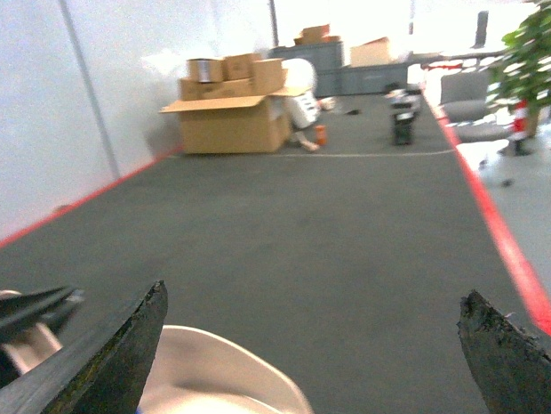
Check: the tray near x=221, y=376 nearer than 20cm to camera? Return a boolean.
false
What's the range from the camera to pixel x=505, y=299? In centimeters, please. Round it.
59cm
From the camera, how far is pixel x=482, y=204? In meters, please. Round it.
0.92m
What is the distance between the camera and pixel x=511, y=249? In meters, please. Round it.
0.70m
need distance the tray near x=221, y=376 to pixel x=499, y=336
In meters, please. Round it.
0.26m
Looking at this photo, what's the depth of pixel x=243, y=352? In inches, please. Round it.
11in
